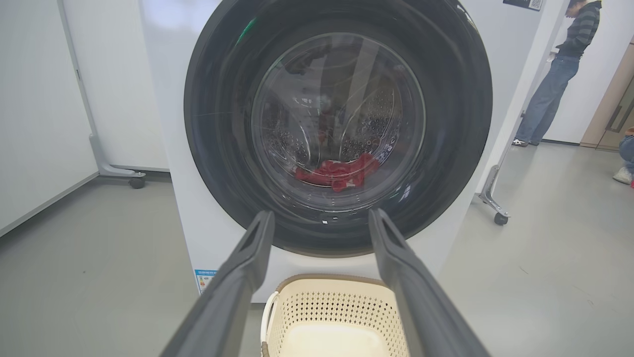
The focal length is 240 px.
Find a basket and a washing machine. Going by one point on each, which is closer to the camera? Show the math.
Basket: pixel (331, 318), depth ~ 54.2 cm
Washing machine: pixel (324, 94), depth ~ 41.3 cm
Depths: 41.3 < 54.2
Closer to the camera: washing machine
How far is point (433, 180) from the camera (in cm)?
40.3
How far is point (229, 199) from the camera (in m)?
0.394
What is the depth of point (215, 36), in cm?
30.1
